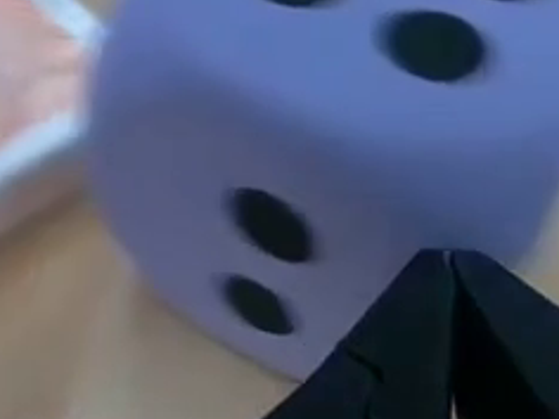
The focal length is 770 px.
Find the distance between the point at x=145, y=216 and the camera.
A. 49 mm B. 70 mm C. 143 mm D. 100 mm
C
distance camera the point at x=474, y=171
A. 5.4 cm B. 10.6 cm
B
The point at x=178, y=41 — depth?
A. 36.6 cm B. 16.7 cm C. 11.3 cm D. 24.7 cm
C
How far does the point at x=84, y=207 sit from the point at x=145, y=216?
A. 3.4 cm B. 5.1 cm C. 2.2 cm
B
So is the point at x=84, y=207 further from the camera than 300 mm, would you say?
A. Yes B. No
B
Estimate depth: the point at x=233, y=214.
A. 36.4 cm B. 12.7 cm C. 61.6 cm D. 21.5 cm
B
